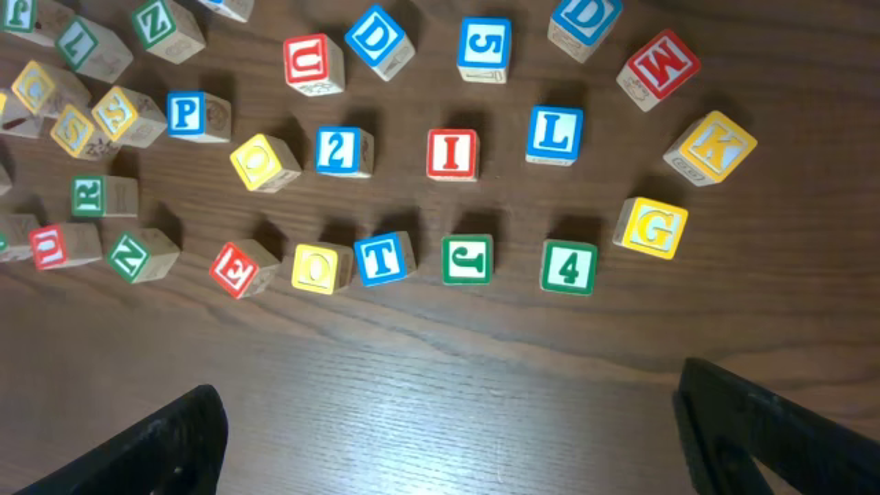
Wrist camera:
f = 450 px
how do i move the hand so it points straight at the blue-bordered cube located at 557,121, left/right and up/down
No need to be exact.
Adjust 7 cm to the right and 3 cm up.

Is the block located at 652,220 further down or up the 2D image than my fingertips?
In the 2D image, the block located at 652,220 appears further up.

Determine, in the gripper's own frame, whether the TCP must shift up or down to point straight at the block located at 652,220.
To aim directly at the block located at 652,220, the end effector must shift, in its own frame, down.

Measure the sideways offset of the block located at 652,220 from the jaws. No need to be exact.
Best guess: 12 cm to the right.

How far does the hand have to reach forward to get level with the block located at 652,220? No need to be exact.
About 17 cm, forward only.

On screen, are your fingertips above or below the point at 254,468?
The fingertips appear above the point at 254,468 in the image.

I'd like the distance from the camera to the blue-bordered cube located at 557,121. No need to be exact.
Maybe 26 cm.

